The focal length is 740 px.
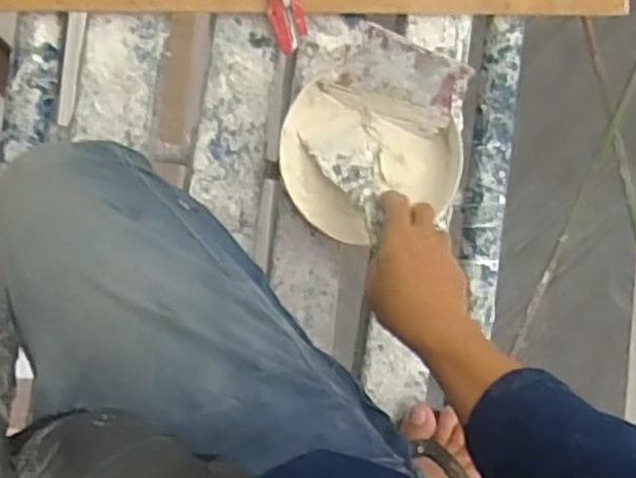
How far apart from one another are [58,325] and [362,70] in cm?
35.1

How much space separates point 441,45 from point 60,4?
1.213ft

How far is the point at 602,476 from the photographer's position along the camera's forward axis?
1.219 feet

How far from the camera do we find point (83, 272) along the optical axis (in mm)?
510

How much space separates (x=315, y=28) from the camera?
0.732m

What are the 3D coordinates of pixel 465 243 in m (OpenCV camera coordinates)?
(0.153, 0.004, 0.766)

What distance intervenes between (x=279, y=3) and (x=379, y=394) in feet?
1.301

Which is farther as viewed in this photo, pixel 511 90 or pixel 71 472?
pixel 511 90

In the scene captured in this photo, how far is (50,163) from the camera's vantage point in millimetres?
577

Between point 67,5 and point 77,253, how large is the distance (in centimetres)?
28.7

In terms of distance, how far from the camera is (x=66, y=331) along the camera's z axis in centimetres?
50.5

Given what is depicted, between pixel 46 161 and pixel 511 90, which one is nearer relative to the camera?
pixel 46 161

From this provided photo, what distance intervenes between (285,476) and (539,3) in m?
0.563

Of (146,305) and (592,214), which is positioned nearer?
(146,305)

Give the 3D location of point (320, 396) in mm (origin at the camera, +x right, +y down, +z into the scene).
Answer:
(1, 102, 482)

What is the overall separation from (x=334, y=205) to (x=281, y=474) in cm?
34.8

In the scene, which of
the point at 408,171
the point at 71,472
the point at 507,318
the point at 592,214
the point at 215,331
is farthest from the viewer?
the point at 507,318

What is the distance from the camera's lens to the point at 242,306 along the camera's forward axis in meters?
0.509

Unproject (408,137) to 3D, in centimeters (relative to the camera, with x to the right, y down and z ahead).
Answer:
(9.0, -10.1, 73.5)

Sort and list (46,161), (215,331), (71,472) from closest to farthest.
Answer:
(71,472) → (215,331) → (46,161)

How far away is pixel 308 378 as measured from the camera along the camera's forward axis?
0.488 meters

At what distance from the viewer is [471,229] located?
2.503ft

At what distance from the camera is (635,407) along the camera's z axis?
2420 millimetres
